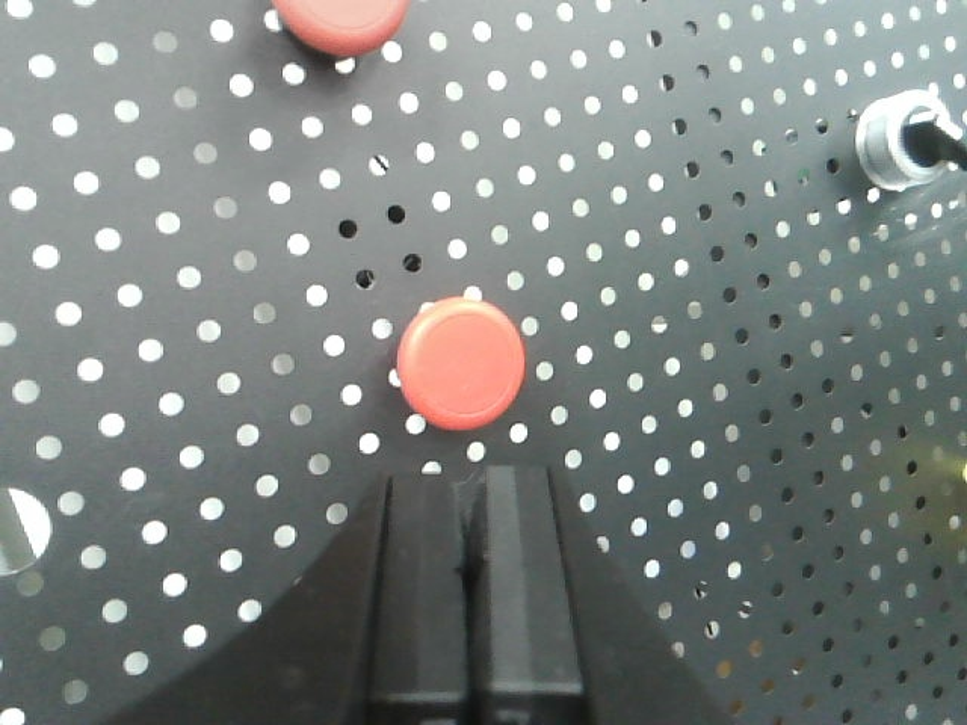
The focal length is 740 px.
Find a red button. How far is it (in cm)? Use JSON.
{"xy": [460, 364], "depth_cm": 22.1}
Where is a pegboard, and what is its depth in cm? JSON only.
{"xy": [182, 301], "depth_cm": 21.5}
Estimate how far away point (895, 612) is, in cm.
31.2
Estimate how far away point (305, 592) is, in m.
0.079
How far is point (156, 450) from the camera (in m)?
0.212
